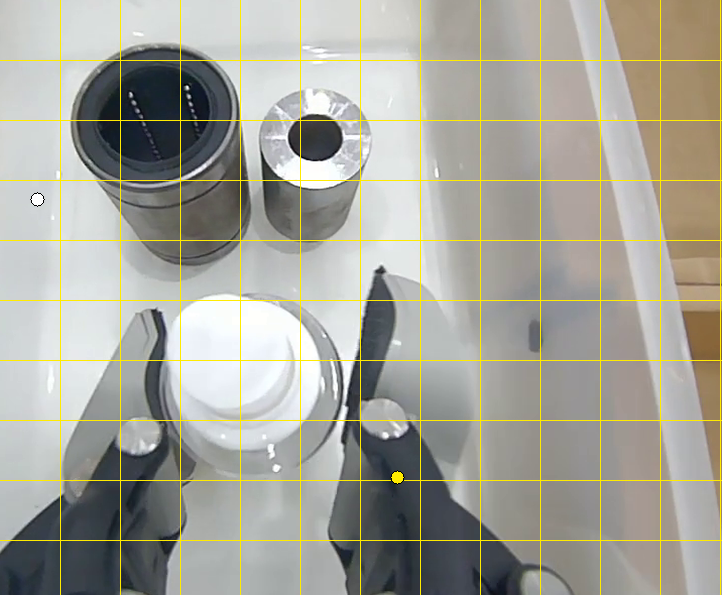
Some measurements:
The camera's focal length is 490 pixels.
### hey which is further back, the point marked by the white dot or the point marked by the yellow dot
The point marked by the white dot

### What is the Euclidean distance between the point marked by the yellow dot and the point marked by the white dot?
Approx. 7.9 inches

